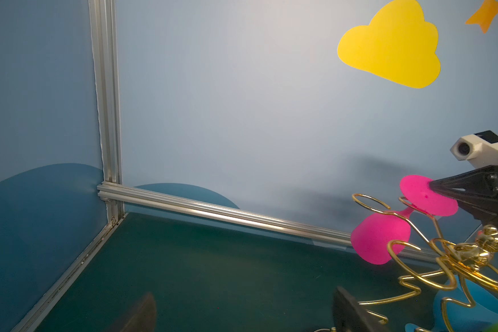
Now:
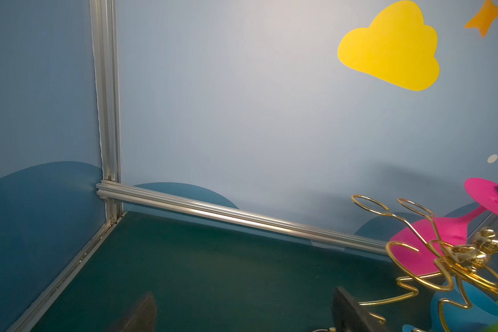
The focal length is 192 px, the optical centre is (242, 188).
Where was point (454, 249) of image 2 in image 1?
[456, 248]
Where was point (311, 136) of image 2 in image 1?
[311, 135]
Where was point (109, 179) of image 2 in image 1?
[110, 180]
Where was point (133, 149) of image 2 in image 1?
[133, 150]
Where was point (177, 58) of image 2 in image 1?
[177, 59]
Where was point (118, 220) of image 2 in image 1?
[119, 221]
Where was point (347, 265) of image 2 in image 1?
[348, 264]
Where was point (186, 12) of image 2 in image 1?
[185, 12]
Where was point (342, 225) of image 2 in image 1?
[343, 224]
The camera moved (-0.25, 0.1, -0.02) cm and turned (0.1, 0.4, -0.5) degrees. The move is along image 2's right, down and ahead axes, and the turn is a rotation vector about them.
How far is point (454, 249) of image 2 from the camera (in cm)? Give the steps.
Same point in image 1: (456, 248)
Lens distortion: small, but non-square pixels can throw off triangulation
Estimated depth ≈ 22.0 cm
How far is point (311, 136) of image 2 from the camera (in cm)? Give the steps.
Same point in image 1: (311, 135)
Lens distortion: small
With the camera's turn undone = (311, 135) rotated by (-0.1, -0.4, 0.5) degrees = (310, 136)
Shift in x = 310 - 311 = -1 px, too small to triangulate
Estimated depth ≈ 49.8 cm
